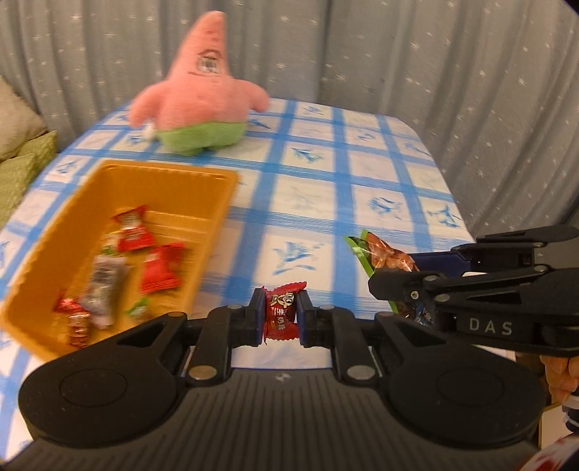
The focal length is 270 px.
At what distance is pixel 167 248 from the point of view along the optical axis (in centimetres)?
27.4

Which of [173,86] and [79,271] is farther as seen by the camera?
[173,86]

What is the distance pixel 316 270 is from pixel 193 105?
0.29 meters

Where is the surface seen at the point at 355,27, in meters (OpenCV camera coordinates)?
(0.188, -0.519, 0.532)

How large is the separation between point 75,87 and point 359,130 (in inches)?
38.01

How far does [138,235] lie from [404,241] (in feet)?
1.10

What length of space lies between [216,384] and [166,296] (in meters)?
0.23

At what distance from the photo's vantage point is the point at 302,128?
0.53m

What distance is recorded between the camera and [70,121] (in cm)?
78.4

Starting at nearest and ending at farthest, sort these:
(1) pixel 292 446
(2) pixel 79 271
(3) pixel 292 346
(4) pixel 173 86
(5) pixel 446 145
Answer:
(1) pixel 292 446 < (3) pixel 292 346 < (2) pixel 79 271 < (4) pixel 173 86 < (5) pixel 446 145

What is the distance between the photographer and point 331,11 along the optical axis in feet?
1.63

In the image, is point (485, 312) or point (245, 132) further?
point (245, 132)

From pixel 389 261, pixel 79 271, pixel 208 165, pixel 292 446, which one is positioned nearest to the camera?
pixel 292 446

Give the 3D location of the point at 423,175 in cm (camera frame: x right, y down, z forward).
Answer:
(26.5, -10.2, 45.1)

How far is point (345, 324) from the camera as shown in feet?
0.28

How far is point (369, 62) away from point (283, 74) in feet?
0.78

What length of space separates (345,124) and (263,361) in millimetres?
519

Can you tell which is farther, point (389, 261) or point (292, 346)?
point (292, 346)

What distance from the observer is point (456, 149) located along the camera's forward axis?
2.374ft

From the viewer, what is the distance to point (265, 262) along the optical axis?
0.997ft

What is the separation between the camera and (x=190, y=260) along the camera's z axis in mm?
296

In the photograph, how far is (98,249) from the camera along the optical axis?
0.954 ft

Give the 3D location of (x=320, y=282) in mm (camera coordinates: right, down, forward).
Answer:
(42, 58, 291)
